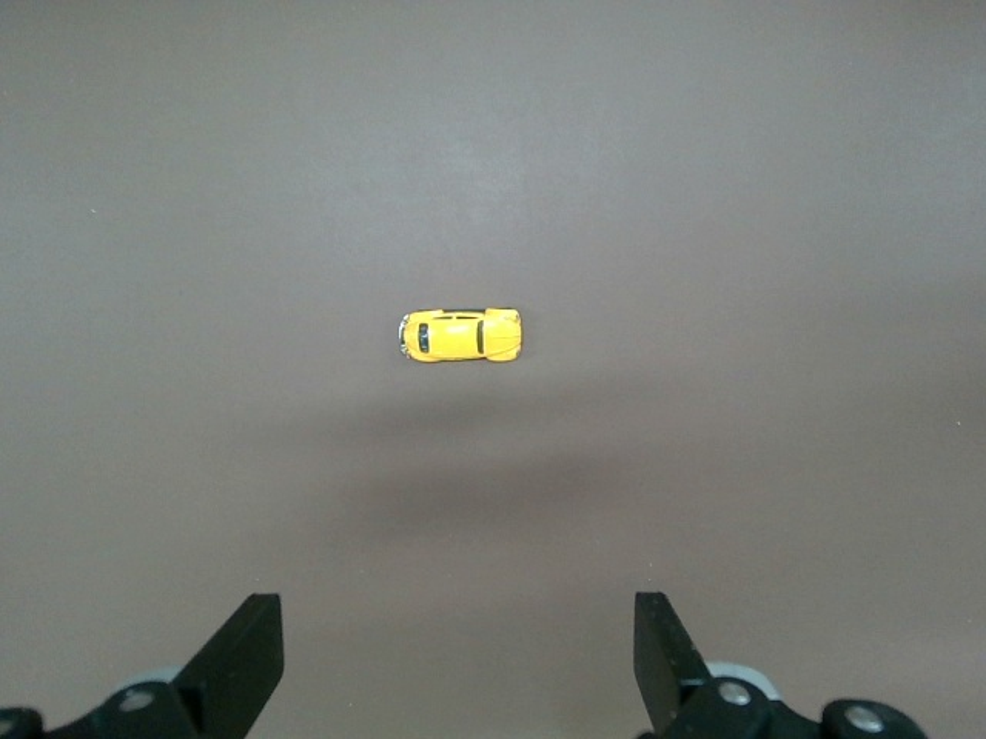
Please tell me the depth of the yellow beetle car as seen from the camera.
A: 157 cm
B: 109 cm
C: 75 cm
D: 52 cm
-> D
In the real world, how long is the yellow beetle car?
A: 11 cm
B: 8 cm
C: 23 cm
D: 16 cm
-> A
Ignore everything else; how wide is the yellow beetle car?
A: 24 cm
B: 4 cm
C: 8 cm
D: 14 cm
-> B
